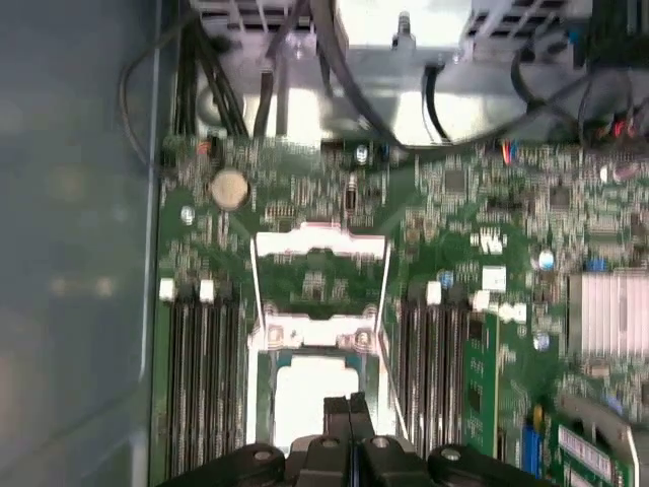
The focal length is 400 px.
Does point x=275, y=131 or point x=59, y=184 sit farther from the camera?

point x=275, y=131

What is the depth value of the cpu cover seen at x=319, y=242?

roughly 21.7 cm

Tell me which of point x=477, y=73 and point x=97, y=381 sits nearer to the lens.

point x=97, y=381

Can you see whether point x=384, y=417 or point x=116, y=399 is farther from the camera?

point x=384, y=417

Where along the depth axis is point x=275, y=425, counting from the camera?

roughly 21.3 cm

